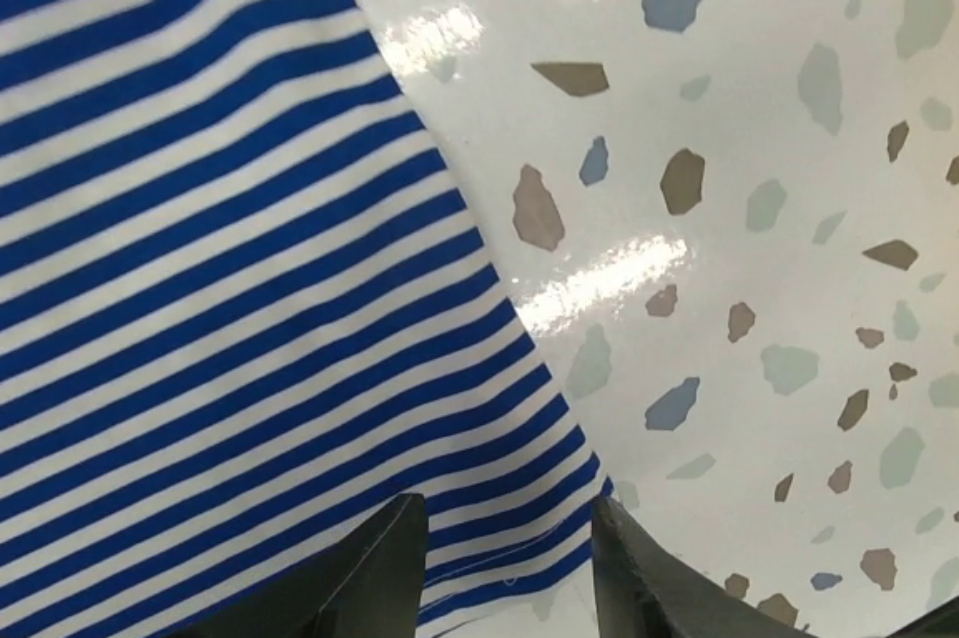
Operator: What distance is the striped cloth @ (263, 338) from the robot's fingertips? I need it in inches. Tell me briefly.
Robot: 2.8 in from the fingertips.
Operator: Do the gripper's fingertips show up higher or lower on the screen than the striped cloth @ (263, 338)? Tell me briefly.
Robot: In the camera image, the gripper's fingertips appear lower than the striped cloth @ (263, 338).
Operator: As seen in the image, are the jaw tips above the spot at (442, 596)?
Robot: Yes.
